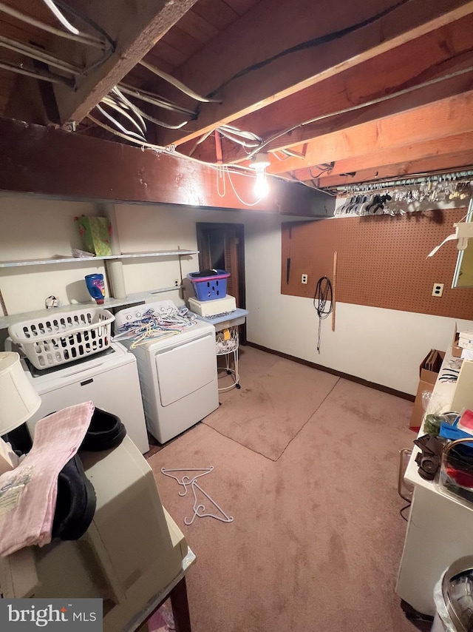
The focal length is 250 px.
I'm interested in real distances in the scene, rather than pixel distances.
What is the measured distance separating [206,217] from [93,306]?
1782 millimetres

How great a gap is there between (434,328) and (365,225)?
1.24 meters

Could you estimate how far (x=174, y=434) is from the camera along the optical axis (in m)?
2.34

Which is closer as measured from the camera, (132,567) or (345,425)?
(132,567)

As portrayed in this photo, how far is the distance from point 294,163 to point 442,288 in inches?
75.5

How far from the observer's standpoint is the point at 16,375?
0.96m

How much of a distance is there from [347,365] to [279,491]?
5.95 feet

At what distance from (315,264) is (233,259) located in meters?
1.25

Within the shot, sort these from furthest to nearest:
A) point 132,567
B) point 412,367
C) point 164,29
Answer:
1. point 412,367
2. point 132,567
3. point 164,29

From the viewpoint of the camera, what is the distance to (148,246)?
272 centimetres

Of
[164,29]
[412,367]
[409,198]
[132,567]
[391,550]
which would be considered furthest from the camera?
[412,367]

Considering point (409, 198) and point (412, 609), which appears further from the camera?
point (409, 198)

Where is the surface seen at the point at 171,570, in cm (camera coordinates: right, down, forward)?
(-25, 96, 96)

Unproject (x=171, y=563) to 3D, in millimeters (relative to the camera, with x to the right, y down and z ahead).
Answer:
(-246, 931, 958)

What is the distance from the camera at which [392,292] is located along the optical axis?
2.67 metres

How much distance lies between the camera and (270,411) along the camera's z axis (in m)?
2.71

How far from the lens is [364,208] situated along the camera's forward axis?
2609 millimetres

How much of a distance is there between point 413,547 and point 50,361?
228 cm

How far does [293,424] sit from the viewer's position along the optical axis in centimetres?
252

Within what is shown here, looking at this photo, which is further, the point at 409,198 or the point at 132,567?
the point at 409,198

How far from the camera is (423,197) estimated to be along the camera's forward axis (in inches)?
88.4

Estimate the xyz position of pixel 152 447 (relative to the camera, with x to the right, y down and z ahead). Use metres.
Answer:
(-0.76, 1.19, 2.31)

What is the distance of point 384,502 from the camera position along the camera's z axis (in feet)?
5.82
